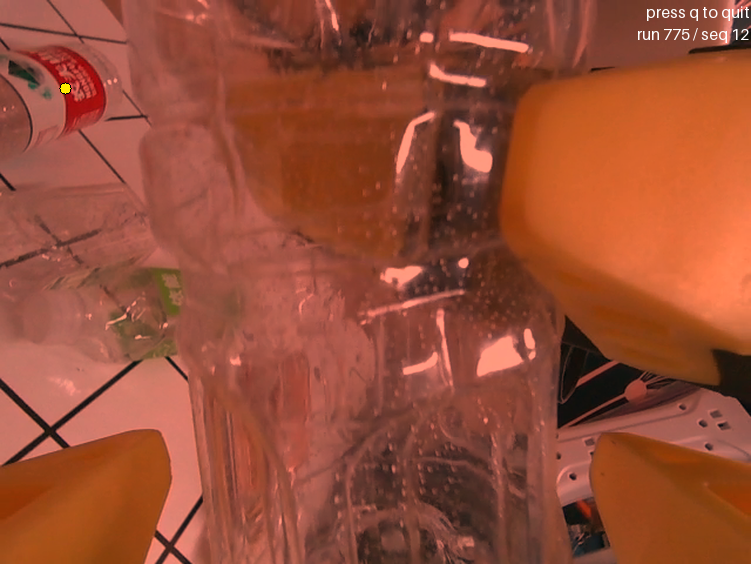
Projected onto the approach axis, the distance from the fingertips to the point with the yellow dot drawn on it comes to 11.6 inches.
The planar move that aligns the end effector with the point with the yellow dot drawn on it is 9.0 inches to the left and 2.0 inches up.
